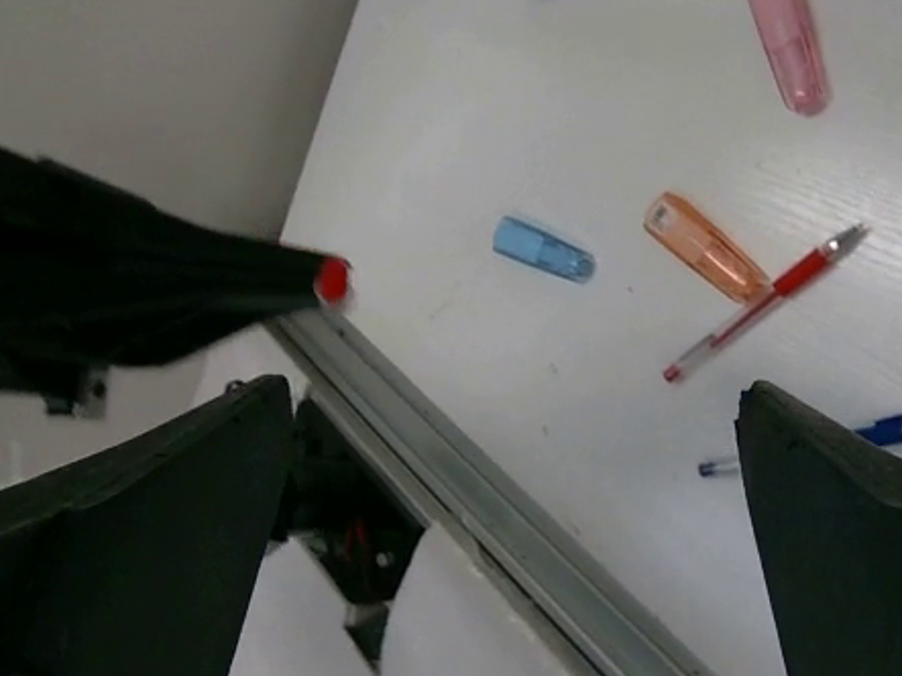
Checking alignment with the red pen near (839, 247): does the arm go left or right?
right
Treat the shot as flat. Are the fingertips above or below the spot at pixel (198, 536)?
above
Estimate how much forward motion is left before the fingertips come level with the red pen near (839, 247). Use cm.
19.6
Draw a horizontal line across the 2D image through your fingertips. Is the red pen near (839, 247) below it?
no
